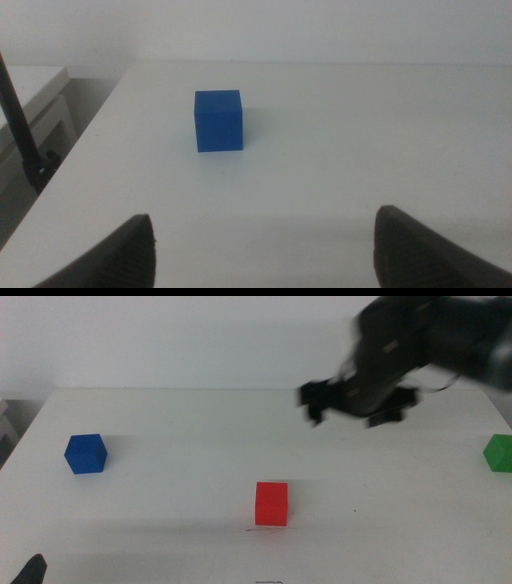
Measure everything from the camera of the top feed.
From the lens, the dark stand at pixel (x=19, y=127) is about 0.432 meters away.
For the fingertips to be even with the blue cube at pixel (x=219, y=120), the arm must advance 0.262 meters.
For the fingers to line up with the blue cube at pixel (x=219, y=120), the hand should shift 0.042 meters to the left.
